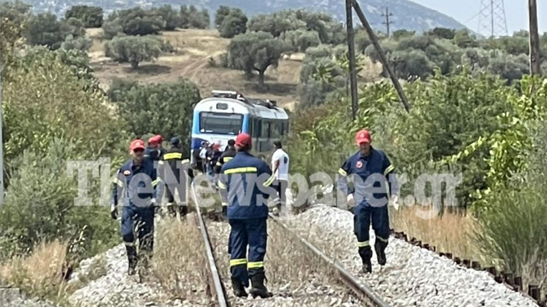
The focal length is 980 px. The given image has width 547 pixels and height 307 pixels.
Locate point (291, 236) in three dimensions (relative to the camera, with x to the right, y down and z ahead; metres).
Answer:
(0.32, 1.42, 16.81)

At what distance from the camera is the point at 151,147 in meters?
19.8

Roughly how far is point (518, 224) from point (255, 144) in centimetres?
2493

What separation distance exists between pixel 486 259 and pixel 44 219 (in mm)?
8123

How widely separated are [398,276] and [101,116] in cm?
2463

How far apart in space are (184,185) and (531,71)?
8247 millimetres

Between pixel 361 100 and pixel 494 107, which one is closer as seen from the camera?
pixel 494 107

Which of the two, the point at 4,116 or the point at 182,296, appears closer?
the point at 182,296

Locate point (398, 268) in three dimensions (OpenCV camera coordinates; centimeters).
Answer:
(181, 168, 1427)

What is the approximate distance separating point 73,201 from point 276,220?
4288 millimetres

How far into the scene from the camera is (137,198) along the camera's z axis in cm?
1401

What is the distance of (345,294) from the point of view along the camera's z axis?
12.1m

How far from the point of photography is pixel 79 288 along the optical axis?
14.0 m

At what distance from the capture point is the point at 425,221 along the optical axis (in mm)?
18625

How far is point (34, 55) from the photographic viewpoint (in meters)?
44.1

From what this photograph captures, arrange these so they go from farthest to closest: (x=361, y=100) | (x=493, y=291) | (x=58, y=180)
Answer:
(x=361, y=100) → (x=58, y=180) → (x=493, y=291)

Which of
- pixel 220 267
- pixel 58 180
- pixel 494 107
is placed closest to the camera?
pixel 220 267

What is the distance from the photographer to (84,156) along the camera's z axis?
2388 cm

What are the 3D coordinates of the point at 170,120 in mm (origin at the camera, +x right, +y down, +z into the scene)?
(-8014, -2537, 76500)

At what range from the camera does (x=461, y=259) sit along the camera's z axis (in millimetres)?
14406

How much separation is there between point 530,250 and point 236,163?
4.03 m

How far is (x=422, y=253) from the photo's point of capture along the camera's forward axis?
1502cm

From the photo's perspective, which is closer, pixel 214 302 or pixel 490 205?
pixel 214 302
